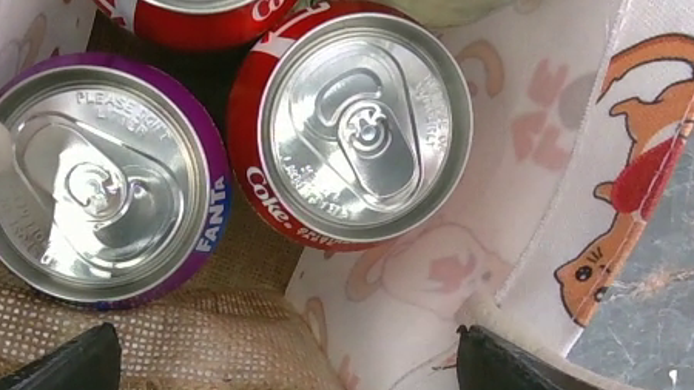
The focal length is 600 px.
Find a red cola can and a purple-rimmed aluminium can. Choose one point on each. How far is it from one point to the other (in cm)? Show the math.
Red cola can: pixel (349, 104), depth ≈ 14.1 cm
Purple-rimmed aluminium can: pixel (105, 215), depth ≈ 14.5 cm
Difference across the image ≈ 6.4 cm
Depth difference = 14.5 - 14.1 = 0.4 cm
Straight-line distance = sqrt(difference across the image^2 + depth difference^2) = sqrt(6.4^2 + 0.4^2) = 6.4 cm
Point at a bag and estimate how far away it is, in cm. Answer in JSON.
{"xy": [609, 99], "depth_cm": 13.9}
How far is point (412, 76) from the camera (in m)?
0.142
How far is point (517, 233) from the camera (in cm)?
14.4
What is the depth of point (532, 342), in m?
0.125
